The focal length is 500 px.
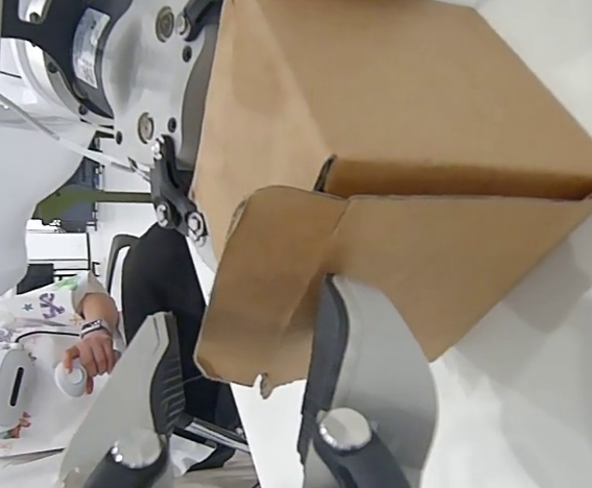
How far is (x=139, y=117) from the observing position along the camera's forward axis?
0.204 meters

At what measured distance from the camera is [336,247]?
11.1 cm

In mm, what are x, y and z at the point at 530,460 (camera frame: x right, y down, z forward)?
(74, 68, 153)

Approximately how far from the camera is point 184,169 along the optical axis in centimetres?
19.3

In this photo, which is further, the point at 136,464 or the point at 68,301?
the point at 68,301

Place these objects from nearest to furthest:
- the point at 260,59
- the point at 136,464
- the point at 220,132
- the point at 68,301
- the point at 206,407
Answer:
the point at 136,464 → the point at 260,59 → the point at 220,132 → the point at 206,407 → the point at 68,301

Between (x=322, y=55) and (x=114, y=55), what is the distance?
0.357 feet

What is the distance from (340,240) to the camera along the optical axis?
0.110m

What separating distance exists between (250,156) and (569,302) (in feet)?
0.323

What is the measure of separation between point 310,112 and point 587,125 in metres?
0.080

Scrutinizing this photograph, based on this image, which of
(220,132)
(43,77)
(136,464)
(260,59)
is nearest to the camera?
(136,464)

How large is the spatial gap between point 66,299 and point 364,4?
3.146 feet

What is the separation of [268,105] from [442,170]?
0.146ft

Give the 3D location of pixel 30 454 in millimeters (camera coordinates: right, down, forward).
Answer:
(-475, 369, 806)

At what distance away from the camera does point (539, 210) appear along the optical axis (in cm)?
12.5

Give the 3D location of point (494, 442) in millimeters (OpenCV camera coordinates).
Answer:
(68, 67, 166)

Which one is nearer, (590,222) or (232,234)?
(232,234)

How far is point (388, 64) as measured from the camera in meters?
0.133

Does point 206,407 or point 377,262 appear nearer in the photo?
point 377,262

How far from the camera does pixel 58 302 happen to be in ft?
3.122

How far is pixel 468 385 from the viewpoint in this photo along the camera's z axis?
178mm

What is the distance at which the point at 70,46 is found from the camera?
21.9cm

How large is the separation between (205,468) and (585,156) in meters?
0.996
